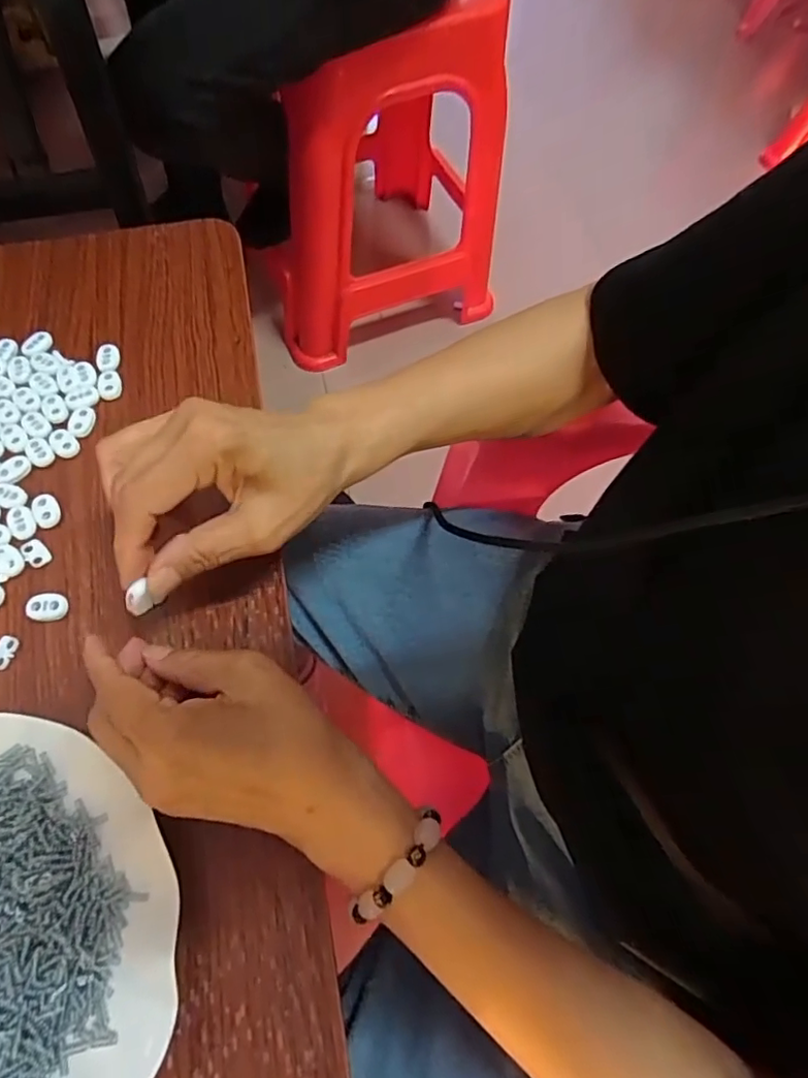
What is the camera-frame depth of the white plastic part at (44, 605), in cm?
33.4
